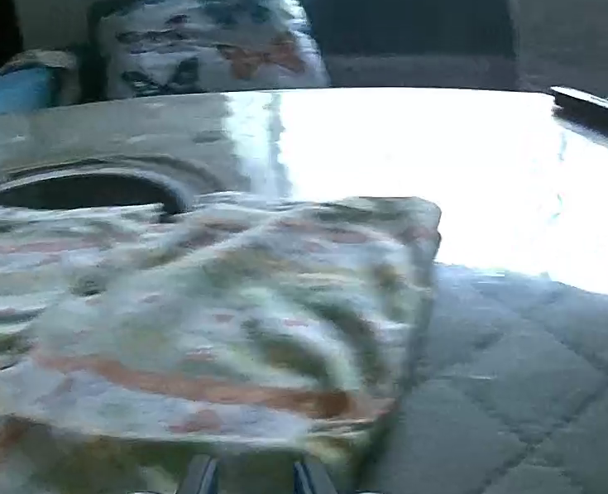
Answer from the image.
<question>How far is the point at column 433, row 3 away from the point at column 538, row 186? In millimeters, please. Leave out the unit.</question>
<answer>1563</answer>
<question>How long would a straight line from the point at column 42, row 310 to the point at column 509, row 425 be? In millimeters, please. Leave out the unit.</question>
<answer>222</answer>
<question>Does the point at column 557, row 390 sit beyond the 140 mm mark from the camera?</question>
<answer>Yes.</answer>
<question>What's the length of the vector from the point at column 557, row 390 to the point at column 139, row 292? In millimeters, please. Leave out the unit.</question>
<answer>195</answer>
